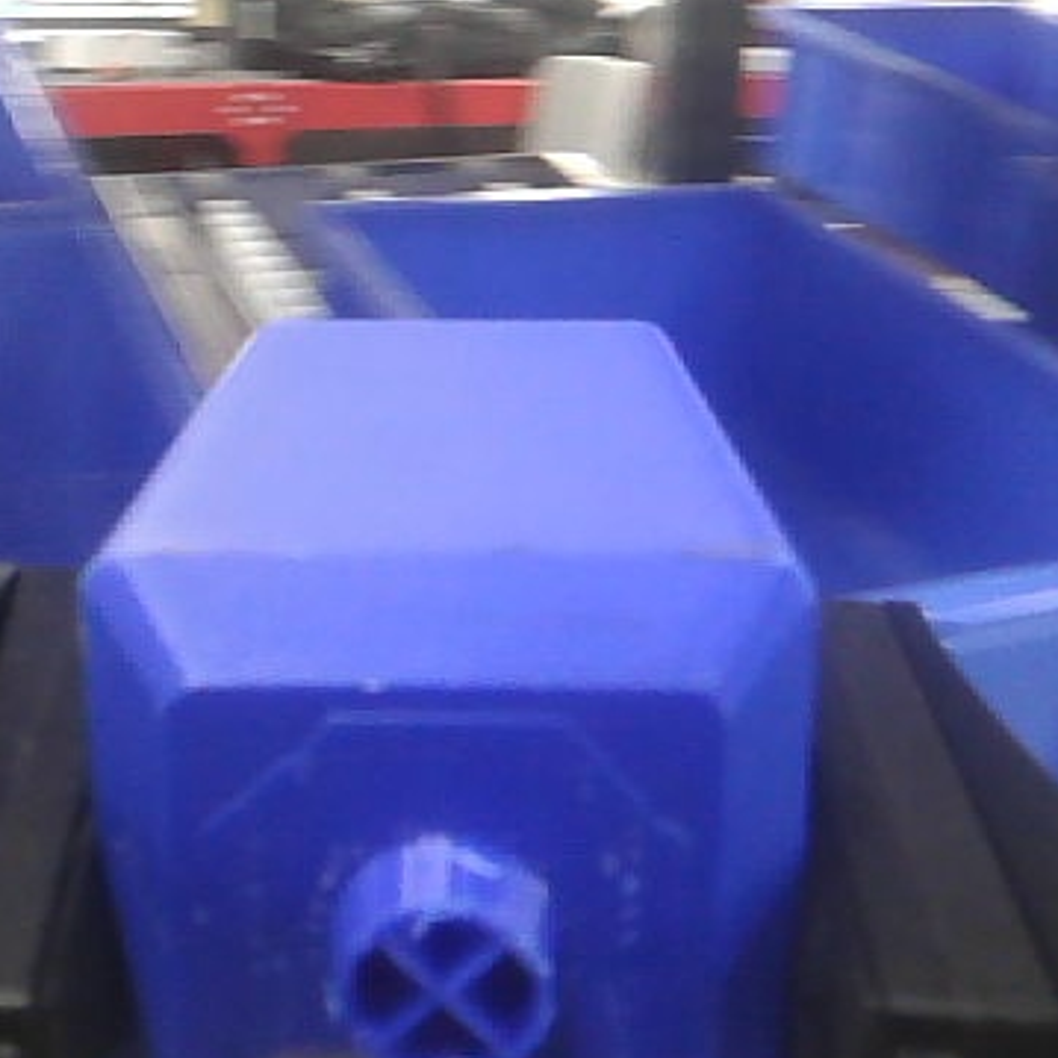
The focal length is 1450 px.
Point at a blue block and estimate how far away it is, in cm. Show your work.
Pixel: (449, 611)
Endpoints: (95, 732), (808, 732)
Size in the image = 808 - 95 = 713 px
Physical size ≈ 4.3 cm
Distance from the camera = focal length * physical size / size in the image = 1450 * 4.3 / 713 = 8.7 cm
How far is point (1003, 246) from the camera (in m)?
1.090
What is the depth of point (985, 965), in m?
0.077
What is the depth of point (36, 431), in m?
0.861
